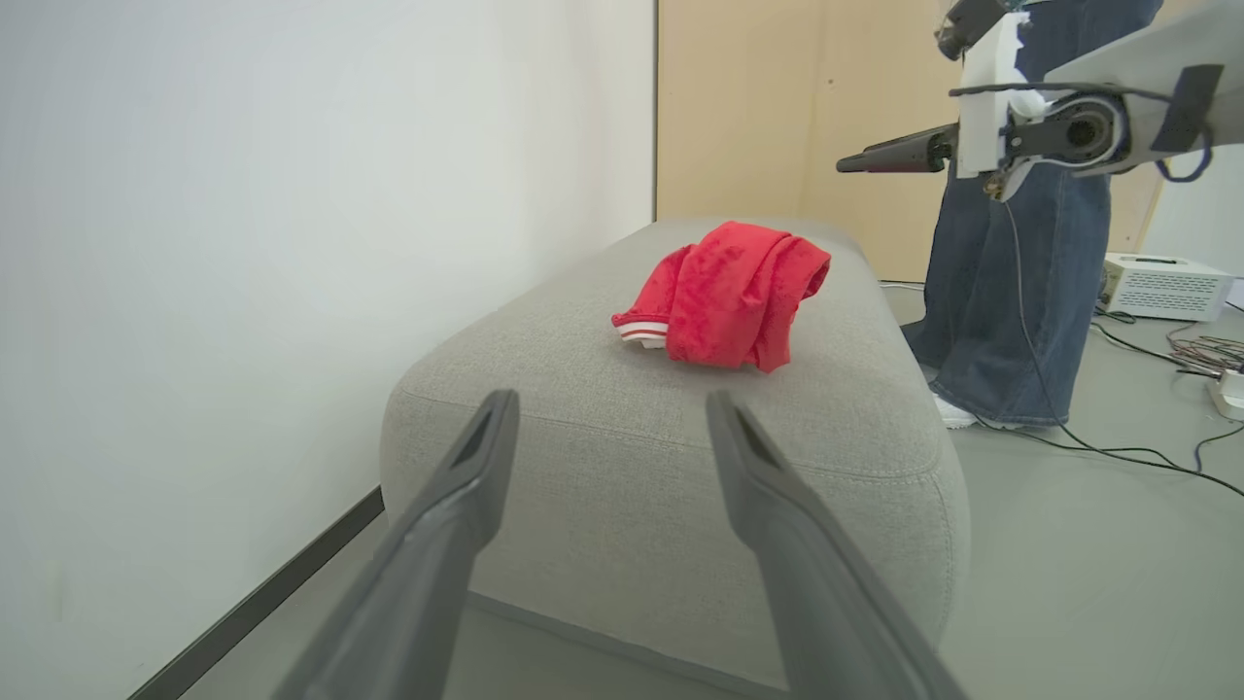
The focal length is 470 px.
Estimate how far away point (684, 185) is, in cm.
190.2
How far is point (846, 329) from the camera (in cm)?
48.7
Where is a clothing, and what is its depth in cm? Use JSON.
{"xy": [965, 341], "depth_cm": 87.9}
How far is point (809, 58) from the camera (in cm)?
167.6
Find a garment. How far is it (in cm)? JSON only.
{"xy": [723, 293], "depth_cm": 36.9}
